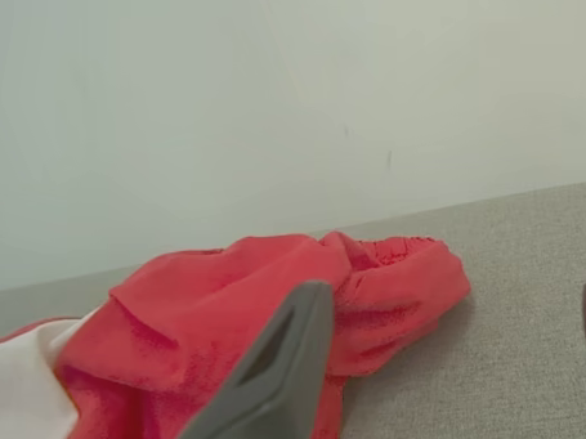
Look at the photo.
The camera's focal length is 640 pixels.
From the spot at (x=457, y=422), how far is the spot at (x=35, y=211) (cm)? 63.3 centimetres
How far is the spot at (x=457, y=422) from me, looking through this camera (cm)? 24.4 centimetres
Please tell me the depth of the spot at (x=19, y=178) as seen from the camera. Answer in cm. 76.8 centimetres
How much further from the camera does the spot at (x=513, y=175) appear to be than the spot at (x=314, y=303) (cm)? 50.1 centimetres
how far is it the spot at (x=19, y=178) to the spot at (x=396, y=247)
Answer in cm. 56.9 centimetres
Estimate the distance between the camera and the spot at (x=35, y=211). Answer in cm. 77.7 centimetres
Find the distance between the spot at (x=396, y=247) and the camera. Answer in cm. 30.2 centimetres
